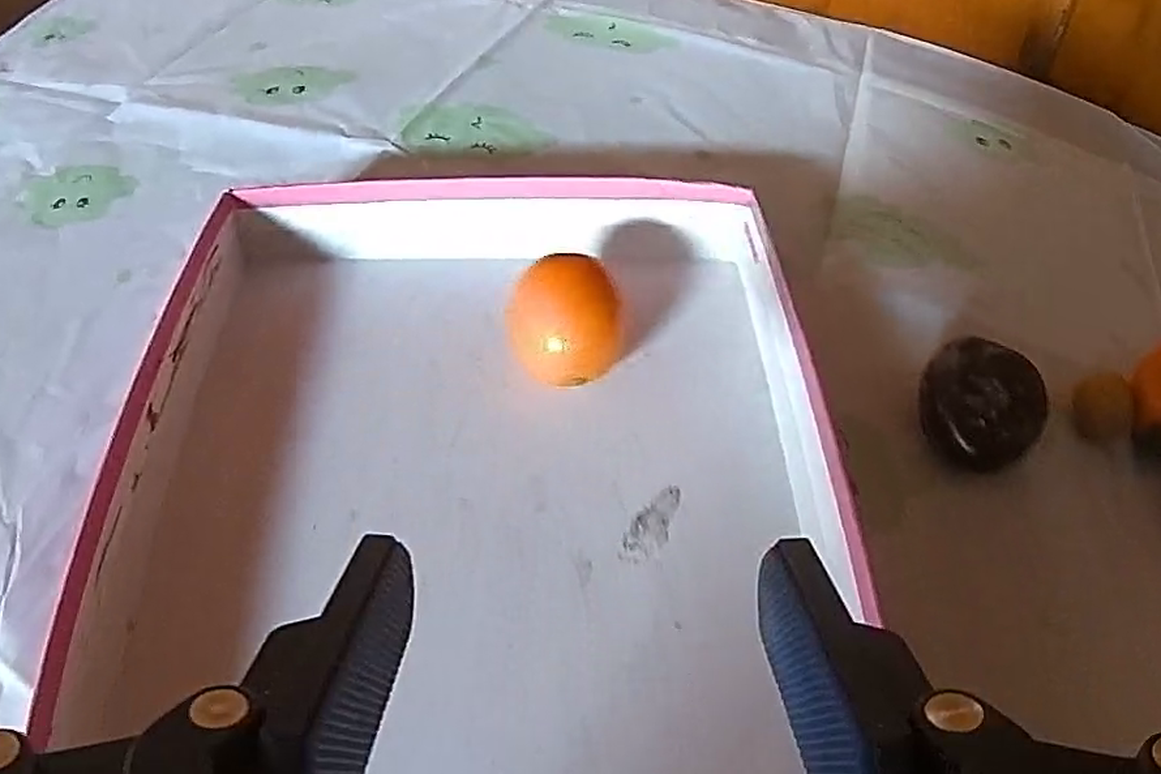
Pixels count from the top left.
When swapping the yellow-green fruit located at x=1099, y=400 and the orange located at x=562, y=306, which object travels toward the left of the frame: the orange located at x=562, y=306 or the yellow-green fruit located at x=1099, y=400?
The yellow-green fruit
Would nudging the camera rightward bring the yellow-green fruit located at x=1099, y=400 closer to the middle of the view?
Yes
